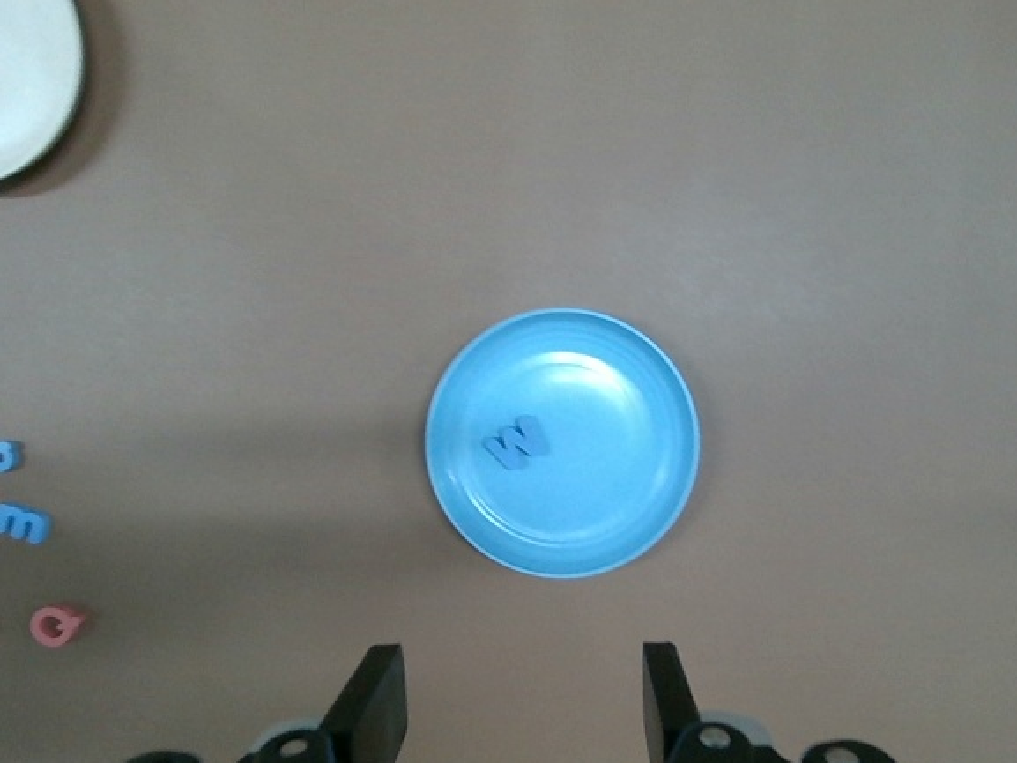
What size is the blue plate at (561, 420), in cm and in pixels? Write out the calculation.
True size ≈ 19.9 cm
Opposite edges: (425, 443), (698, 443)
Size in pixels = 698 − 425 = 273 px
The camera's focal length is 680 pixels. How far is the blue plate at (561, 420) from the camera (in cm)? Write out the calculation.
Distance = focal length × true size ÷ size in pixels = 680 × 19.9 ÷ 273 = 49.6 cm
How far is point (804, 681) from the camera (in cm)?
54.1
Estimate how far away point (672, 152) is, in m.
0.50
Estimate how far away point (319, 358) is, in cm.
51.4
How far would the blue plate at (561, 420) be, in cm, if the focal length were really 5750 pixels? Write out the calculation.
Distance = focal length × true size ÷ size in pixels = 5750 × 19.9 ÷ 273 = 419.1 cm
